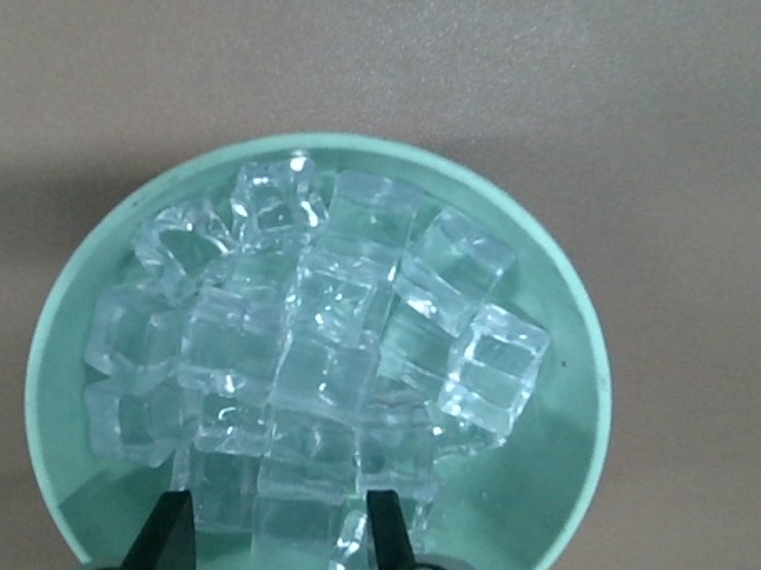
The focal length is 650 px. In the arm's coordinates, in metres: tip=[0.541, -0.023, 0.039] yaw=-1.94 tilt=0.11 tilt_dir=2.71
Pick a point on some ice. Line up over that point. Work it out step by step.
Ice: at (317, 355)
Going straight down, the gripper lands at: (278, 518)
Offset right in the picture ~ 0.010 m
Offset up in the picture ~ 0.043 m
Picture right, in the arm's axes = (cos(yaw), sin(yaw)) = (cos(-1.94), sin(-1.94)) = (-0.361, -0.933)
Picture up, in the arm's axes = (-sin(yaw), cos(yaw)) = (0.933, -0.361)
Move = offset right * picture right + offset up * picture up = 0.010 * (-0.361, -0.933) + 0.043 * (0.933, -0.361) = (0.037, -0.025) m
New position = tip + move = (0.541, -0.023) + (0.037, -0.025) = (0.578, -0.048) m
Distance to move = sqrt(0.037**2 + (-0.025)**2) = 0.045 m
Lined up to begin with (within 0.02 m)? 0.045 >= 0.02, so no
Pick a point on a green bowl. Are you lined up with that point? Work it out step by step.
Green bowl: at (566, 437)
Going straight down, the gripper lands at: (278, 518)
Offset right in the picture ~ 0.071 m
Offset up in the picture ~ 0.025 m
Picture right, in the arm's axes = (cos(yaw), sin(yaw)) = (cos(-1.94), sin(-1.94)) = (-0.361, -0.933)
Picture up, in the arm's axes = (-sin(yaw), cos(yaw)) = (0.933, -0.361)
Move = offset right * picture right + offset up * picture up = 0.071 * (-0.361, -0.933) + 0.025 * (0.933, -0.361) = (-0.002, -0.075) m
New position = tip + move = (0.541, -0.023) + (-0.002, -0.075) = (0.539, -0.098) m
Distance to move = sqrt((-0.002)**2 + (-0.075)**2) = 0.075 m
Lined up (within 0.02 m)? 0.075 >= 0.02, so no
